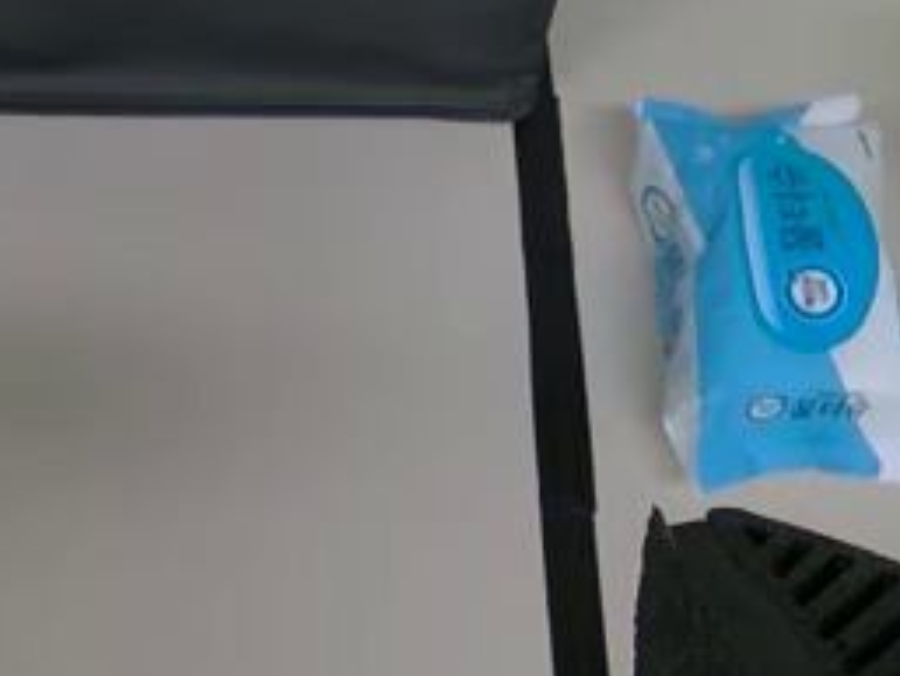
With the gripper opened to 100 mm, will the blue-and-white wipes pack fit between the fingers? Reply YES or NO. YES
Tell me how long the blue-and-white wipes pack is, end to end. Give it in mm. 127
